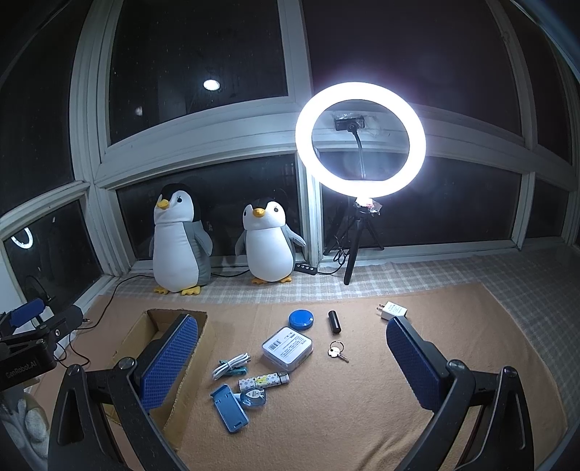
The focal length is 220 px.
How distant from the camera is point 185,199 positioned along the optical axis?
1.734 ft

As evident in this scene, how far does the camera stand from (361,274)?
58.0cm

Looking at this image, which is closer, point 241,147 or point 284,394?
point 284,394

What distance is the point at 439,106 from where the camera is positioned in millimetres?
427

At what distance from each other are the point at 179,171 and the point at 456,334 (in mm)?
811

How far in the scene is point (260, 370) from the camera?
1.130 feet

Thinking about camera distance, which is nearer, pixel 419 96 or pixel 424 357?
pixel 424 357

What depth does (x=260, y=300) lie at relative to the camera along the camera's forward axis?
52.2cm

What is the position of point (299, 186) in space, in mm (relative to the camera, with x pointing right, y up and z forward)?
(23, 164, 555)

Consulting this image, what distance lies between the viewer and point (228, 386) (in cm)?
30.0

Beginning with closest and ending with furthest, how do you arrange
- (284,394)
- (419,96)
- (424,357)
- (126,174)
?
(424,357) → (284,394) → (419,96) → (126,174)

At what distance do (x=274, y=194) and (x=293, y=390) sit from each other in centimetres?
48.0

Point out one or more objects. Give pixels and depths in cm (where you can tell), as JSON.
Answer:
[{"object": "glowing ring light", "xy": [361, 140]}, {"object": "white tin", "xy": [287, 348], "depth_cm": 35.7}]

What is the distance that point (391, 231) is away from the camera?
63.0 centimetres

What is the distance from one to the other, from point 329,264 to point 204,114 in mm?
530

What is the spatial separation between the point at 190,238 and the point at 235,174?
214mm

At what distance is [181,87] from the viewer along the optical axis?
0.438m

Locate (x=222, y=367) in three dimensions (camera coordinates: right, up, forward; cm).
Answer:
(-11.3, -19.2, 32.1)
